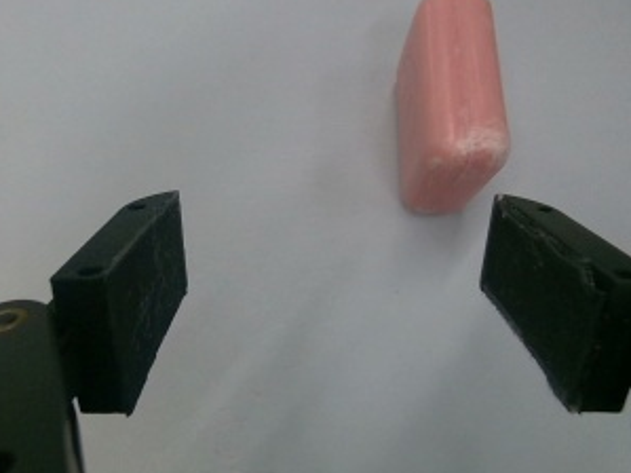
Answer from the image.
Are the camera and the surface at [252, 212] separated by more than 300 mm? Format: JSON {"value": false}
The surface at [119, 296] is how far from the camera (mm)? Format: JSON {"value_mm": 76}
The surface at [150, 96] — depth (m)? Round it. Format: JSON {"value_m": 0.22}
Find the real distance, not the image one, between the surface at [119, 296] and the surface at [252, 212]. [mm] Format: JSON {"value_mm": 128}
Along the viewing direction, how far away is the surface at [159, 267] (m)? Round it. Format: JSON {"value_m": 0.09}
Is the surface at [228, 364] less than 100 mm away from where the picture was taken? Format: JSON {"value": false}
